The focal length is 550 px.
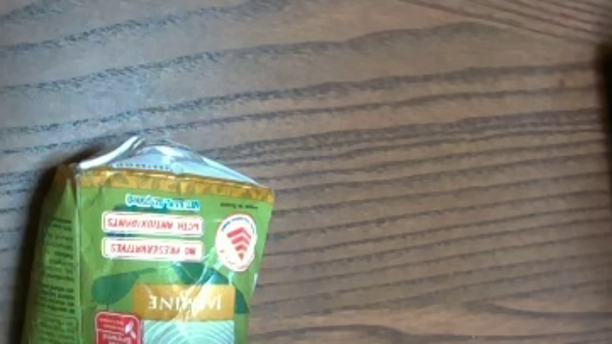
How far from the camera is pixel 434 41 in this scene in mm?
238

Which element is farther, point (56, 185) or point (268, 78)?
point (268, 78)

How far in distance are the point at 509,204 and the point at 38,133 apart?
0.204 metres

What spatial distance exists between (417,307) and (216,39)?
136 mm

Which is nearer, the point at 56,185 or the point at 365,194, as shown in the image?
the point at 56,185

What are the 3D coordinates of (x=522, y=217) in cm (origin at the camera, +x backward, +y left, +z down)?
(-26.9, -9.8, 2.1)

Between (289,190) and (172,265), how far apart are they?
78 mm

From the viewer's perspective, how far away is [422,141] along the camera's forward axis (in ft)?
0.771

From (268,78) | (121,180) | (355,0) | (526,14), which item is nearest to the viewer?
(121,180)

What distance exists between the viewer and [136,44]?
16.9 centimetres

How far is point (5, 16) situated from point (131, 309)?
0.092 m

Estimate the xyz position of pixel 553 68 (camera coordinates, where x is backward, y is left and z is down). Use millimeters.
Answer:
(-278, -114, -48)

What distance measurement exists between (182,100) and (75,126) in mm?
36

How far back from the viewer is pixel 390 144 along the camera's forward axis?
225 millimetres

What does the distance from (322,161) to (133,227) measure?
9.6 centimetres

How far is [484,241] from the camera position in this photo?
0.837 ft

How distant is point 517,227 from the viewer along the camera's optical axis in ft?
0.877

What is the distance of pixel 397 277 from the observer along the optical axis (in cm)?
22.8

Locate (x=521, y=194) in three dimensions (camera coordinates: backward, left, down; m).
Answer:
(-0.268, -0.097, 0.011)

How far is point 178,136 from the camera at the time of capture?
0.580 feet

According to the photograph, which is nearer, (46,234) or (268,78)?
(46,234)

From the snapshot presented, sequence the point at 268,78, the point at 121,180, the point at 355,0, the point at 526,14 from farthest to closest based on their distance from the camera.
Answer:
the point at 526,14
the point at 355,0
the point at 268,78
the point at 121,180

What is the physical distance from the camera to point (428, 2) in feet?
0.771
